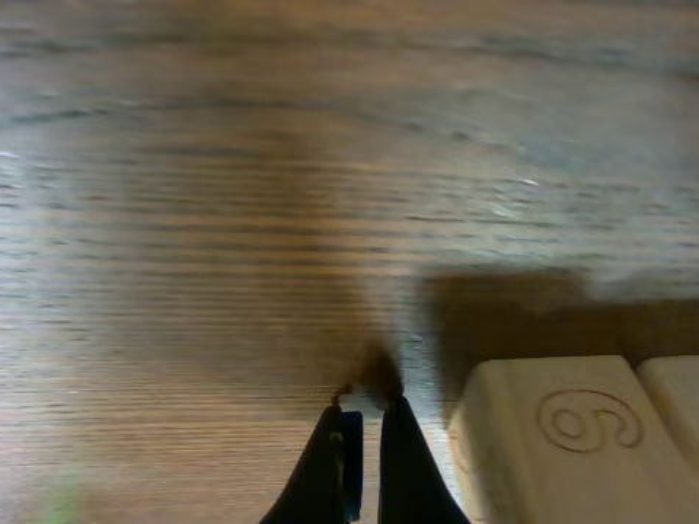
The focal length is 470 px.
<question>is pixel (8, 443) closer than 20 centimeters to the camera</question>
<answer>yes</answer>
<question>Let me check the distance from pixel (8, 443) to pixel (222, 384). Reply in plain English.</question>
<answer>The estimated distance from pixel (222, 384) to pixel (8, 443) is 4.9 centimeters.</answer>
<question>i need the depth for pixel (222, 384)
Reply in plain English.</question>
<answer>Along the camera's viewing axis, pixel (222, 384) is 8.7 centimeters out.</answer>
